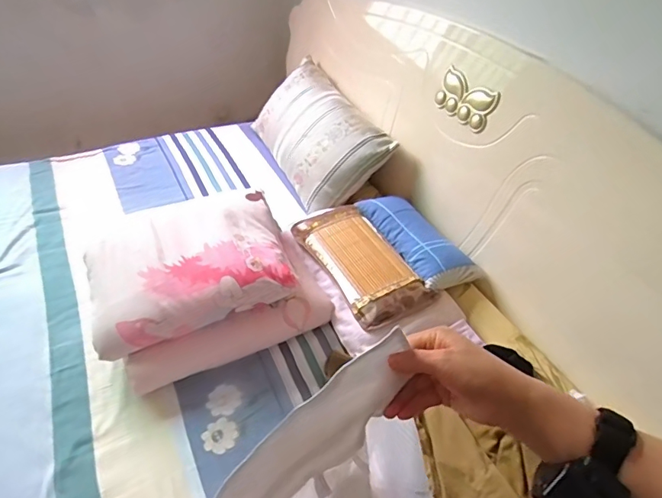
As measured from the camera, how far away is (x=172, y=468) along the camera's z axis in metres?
0.916

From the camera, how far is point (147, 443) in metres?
0.949

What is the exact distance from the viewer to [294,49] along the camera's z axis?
1.954m

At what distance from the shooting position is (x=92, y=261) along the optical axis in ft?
3.691

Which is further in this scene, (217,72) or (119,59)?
(217,72)

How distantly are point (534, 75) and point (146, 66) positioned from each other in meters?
1.948

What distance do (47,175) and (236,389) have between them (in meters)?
1.080

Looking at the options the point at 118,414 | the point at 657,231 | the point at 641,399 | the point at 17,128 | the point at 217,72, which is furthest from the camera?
the point at 217,72

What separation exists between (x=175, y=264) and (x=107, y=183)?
71.5 cm

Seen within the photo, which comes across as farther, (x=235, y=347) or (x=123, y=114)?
(x=123, y=114)

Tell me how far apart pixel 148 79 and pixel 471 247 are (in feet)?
6.208

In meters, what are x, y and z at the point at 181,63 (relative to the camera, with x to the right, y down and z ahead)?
(-0.783, -0.976, 2.426)

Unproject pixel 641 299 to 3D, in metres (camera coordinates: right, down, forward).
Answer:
(0.643, 0.105, 0.958)

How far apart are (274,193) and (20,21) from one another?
4.641 feet

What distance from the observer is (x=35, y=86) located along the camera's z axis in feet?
6.998

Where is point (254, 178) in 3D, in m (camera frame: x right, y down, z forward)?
(-0.282, -0.259, 1.696)

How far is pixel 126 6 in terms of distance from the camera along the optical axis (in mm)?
2116

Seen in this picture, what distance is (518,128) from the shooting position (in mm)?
1103

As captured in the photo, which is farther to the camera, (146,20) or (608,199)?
(146,20)

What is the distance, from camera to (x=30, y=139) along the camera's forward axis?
223.6cm

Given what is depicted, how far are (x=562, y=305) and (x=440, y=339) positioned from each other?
0.908m

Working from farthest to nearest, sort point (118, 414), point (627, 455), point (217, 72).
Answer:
point (217, 72) > point (118, 414) > point (627, 455)

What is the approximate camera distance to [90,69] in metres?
2.208
